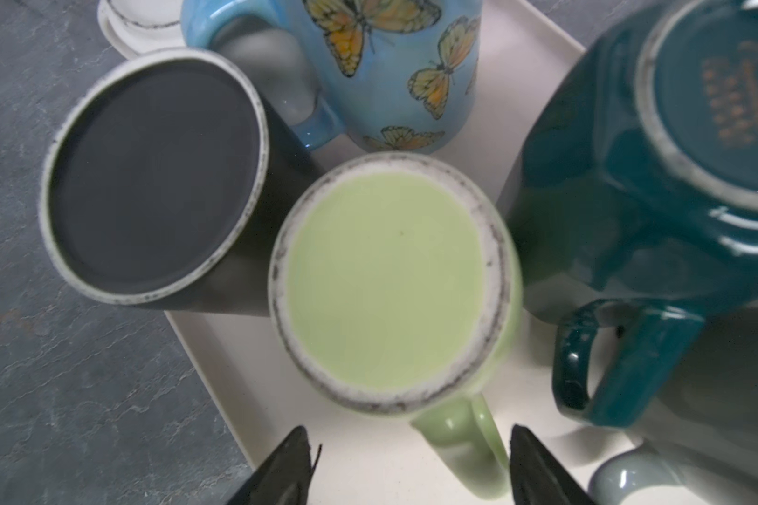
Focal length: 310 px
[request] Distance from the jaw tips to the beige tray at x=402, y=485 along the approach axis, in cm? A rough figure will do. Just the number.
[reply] 3
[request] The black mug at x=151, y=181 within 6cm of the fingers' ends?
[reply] No
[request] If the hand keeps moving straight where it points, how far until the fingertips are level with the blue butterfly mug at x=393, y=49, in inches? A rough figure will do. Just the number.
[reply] 3
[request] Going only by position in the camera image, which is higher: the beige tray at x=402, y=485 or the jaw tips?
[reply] The jaw tips
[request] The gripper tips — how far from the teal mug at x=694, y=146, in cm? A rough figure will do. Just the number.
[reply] 10
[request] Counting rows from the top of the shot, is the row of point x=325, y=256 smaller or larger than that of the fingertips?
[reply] Smaller
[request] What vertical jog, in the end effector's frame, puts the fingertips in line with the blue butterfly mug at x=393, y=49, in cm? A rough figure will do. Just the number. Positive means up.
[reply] 10
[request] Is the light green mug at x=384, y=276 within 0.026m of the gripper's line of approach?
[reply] No
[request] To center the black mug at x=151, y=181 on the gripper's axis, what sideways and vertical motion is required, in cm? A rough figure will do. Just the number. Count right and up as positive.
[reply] (-8, 7)
